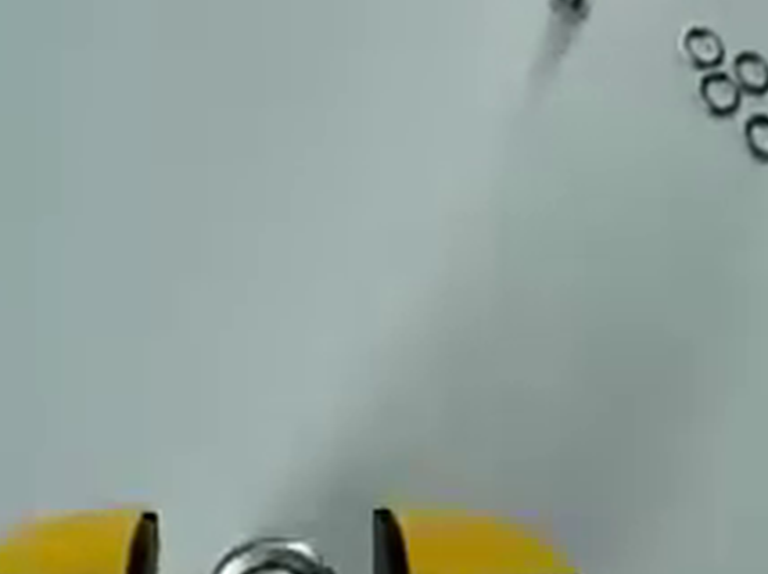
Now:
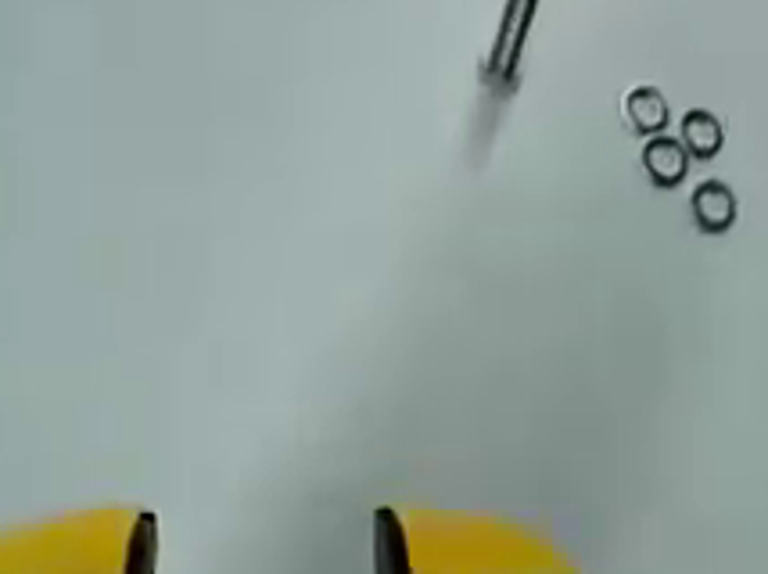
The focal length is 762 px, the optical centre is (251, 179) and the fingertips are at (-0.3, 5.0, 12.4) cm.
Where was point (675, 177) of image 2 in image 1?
[728, 108]
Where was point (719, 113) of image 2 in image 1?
out of view
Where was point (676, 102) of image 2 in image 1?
[730, 43]
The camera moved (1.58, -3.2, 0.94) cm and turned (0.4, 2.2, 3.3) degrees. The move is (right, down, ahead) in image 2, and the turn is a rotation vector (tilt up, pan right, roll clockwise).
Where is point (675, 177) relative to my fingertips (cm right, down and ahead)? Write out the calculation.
Match in image 1: (728, 108)
Lens distortion: too large to triangulate
Depth ≈ 23.6 cm
Right of the camera ≈ 14.7 cm
Down from the camera ≈ -0.1 cm
From the fingertips = (right, down, depth) - fingertips = (14.7, -0.1, 23.6) - (-0.3, 5.0, 12.4) = (15.0, -5.1, 11.2) cm
If I closed now, would that point be between the fingertips? no
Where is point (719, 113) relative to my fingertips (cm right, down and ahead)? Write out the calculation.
Match in image 1: out of view, so can't triangulate
Depth ≈ 24.3 cm
Right of the camera ≈ 17.3 cm
Down from the camera ≈ -2.5 cm
From the fingertips = (right, down, depth) - fingertips = (17.3, -2.5, 24.3) - (-0.3, 5.0, 12.4) = (17.6, -7.5, 11.9) cm
If I closed now, would that point be between the fingertips? no
